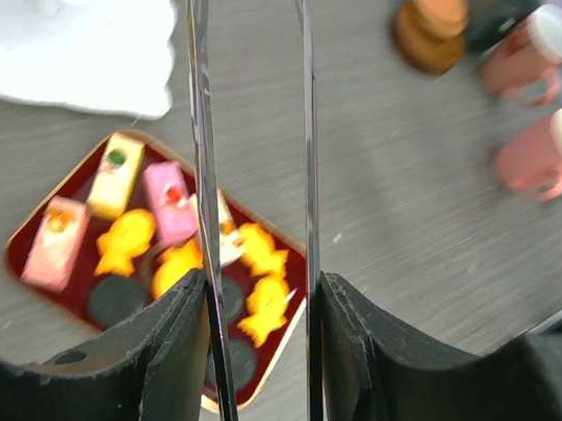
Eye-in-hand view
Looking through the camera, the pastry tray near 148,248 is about 0.36m away.
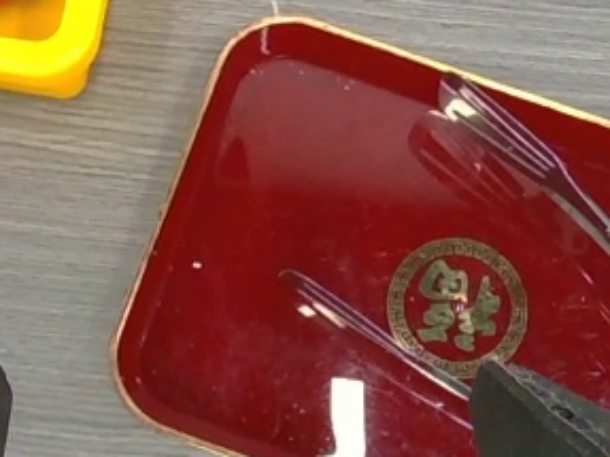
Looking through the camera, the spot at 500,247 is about 0.33m away.
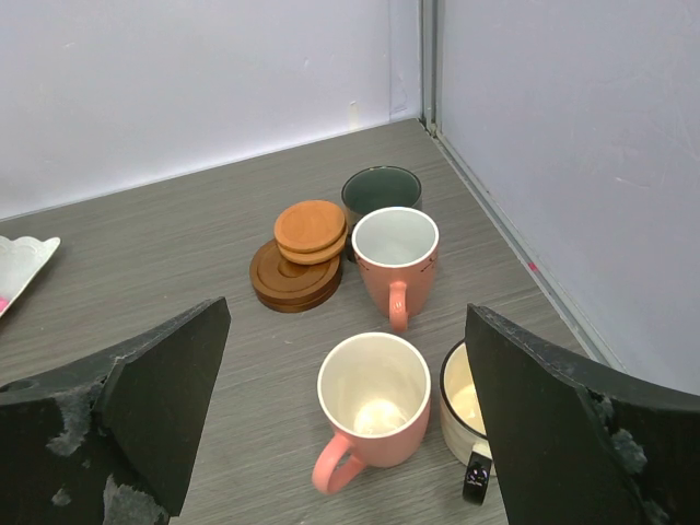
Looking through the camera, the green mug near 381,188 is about 0.51m away.
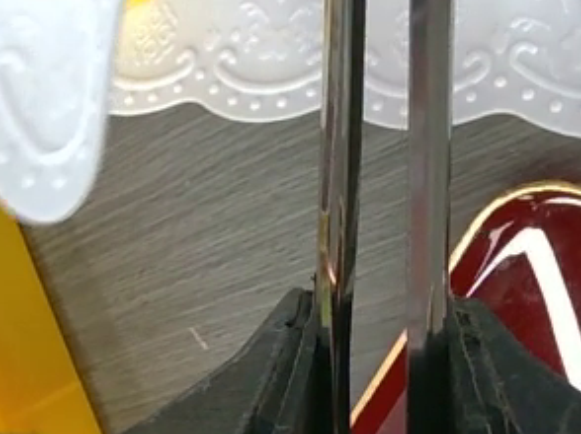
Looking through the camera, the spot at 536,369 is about 0.10m away.
